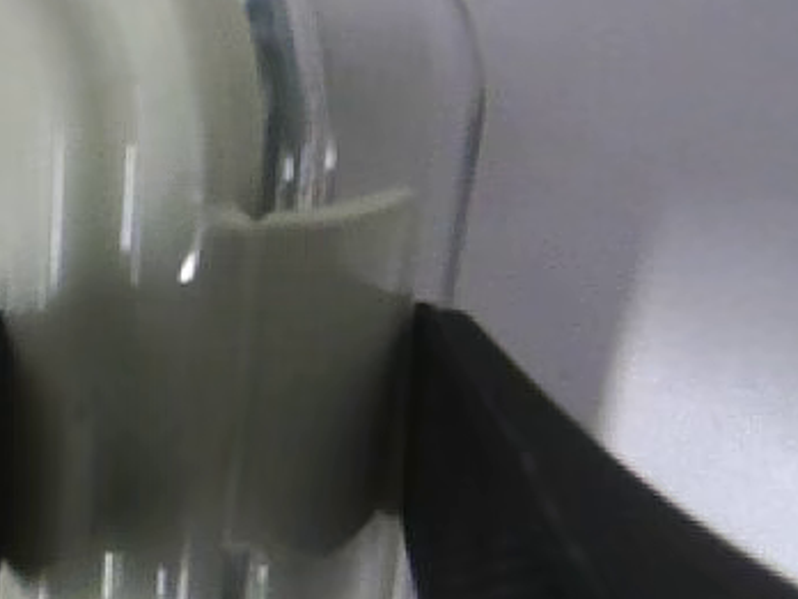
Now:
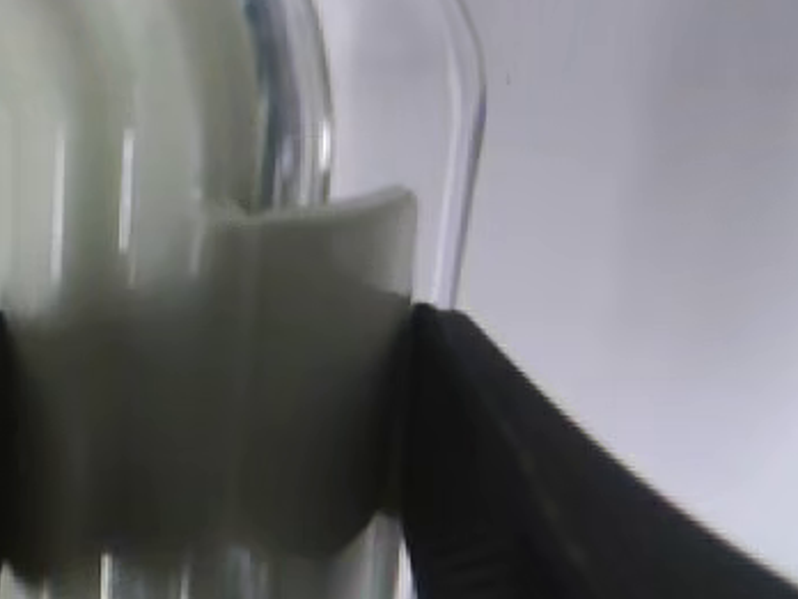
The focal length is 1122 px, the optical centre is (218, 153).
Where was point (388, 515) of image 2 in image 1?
on the gripper
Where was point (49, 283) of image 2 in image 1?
moved
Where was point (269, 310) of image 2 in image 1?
moved
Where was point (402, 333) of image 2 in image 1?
on the gripper
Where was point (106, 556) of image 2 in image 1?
moved
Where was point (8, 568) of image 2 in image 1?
on the gripper
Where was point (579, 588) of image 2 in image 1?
on the gripper
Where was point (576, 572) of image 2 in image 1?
on the gripper
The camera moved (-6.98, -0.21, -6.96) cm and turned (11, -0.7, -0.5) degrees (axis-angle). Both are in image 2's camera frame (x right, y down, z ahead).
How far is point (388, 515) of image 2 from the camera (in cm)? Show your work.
In image 1: it moves with the camera, so can't triangulate
Depth ≈ 11.5 cm
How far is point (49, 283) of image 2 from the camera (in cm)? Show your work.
In image 1: it moved, so can't triangulate
Depth ≈ 10.3 cm
